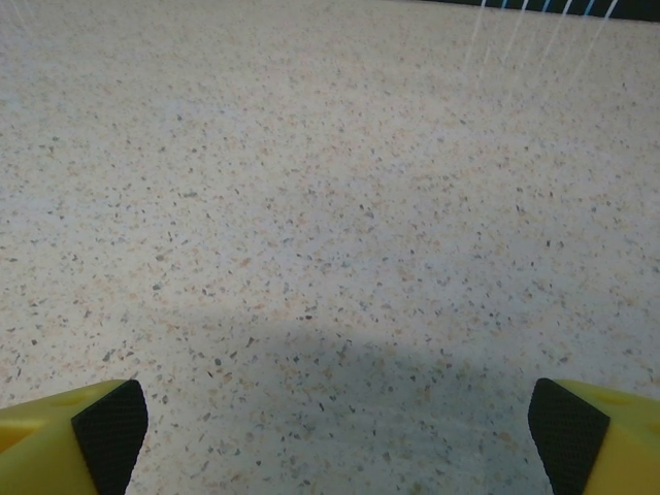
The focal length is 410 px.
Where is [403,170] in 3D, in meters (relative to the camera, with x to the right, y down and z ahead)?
(0.043, -0.049, 0.242)

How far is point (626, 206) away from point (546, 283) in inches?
3.18

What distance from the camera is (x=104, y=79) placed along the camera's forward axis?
0.979 feet

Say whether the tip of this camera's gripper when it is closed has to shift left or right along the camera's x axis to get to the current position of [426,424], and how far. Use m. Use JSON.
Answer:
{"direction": "right", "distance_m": 0.036}

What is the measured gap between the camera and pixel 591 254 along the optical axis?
0.678 ft

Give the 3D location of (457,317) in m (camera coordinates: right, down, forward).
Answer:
(0.058, 0.030, 0.185)

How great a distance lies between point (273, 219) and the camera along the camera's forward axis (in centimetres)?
21.9

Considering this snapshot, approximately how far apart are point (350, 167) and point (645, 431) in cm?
20.0

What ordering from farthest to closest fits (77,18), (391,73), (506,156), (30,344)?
1. (77,18)
2. (391,73)
3. (506,156)
4. (30,344)

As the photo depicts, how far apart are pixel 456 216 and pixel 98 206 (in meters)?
0.20

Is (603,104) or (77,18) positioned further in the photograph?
(77,18)

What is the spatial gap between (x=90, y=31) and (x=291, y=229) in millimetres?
287

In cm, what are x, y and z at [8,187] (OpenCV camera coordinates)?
(-18.7, -3.7, 23.1)

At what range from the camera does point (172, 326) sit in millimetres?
181

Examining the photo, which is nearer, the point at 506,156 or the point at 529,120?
the point at 506,156

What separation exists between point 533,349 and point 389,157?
0.14 metres

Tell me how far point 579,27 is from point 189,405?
0.43 metres

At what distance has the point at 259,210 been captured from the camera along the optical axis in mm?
222

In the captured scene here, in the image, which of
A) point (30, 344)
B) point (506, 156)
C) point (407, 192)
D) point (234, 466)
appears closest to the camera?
point (234, 466)

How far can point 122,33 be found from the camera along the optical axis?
34.1 cm

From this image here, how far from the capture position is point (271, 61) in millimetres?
316

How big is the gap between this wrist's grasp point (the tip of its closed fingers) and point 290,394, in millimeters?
76

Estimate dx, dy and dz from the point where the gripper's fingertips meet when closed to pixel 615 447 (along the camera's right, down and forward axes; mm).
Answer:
(46, -2, -26)

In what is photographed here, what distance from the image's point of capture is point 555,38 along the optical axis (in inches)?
13.51

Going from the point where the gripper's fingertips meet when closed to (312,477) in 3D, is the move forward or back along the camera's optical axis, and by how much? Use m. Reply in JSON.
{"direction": "forward", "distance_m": 0.053}

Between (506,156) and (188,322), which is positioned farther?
(506,156)

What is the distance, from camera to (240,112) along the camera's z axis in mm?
275
